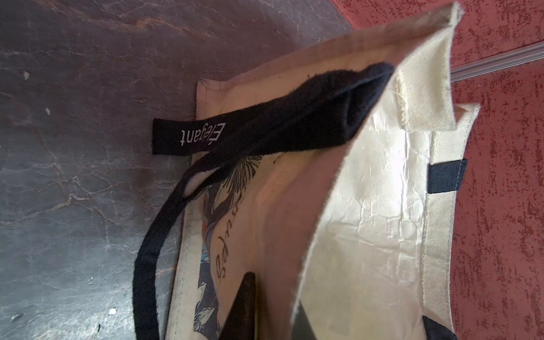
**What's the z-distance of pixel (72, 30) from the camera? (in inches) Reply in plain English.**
The camera is separated from pixel (72, 30) by 7.4 inches.

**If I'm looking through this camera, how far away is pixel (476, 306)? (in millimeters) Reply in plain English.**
In camera coordinates, pixel (476, 306) has a depth of 617 millimeters.

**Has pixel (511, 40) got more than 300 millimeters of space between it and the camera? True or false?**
True

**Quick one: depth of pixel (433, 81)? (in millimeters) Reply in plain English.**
Pixel (433, 81) appears at a camera distance of 128 millimeters.

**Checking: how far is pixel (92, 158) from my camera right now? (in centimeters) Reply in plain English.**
The camera is separated from pixel (92, 158) by 19.8 centimeters.

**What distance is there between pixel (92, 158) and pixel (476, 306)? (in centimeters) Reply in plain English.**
The distance from pixel (92, 158) to pixel (476, 306) is 92.2 centimeters.

